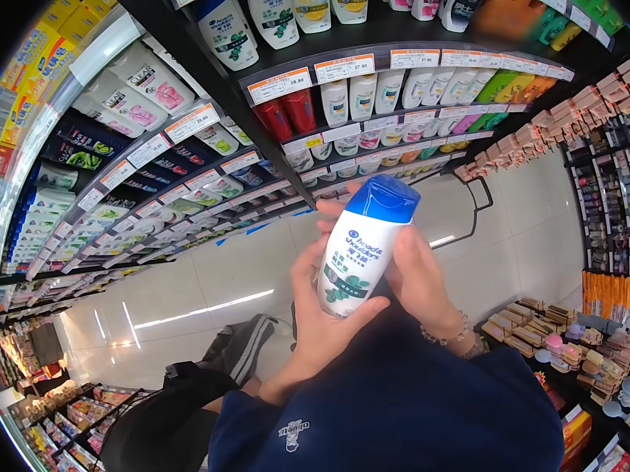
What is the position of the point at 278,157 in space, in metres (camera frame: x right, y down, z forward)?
(-0.094, -0.199, 0.589)

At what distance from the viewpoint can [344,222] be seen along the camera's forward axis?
200 millimetres

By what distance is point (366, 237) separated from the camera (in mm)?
189

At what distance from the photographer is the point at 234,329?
1578 mm

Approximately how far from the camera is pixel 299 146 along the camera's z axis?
570 millimetres

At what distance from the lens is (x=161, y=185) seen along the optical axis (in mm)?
527

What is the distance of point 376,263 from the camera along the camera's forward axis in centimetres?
19.6

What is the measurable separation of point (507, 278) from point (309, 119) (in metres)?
1.83

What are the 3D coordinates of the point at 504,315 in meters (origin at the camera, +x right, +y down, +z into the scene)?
(1.264, 0.517, 1.190)

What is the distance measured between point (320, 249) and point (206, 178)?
0.47m

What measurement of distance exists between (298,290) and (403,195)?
13.6 cm

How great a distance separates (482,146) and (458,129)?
0.31 meters

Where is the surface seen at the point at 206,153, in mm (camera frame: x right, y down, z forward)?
(-254, -194, 504)

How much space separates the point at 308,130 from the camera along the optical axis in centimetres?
53.6

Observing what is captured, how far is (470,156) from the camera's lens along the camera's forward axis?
102.4 centimetres

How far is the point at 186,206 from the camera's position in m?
0.77
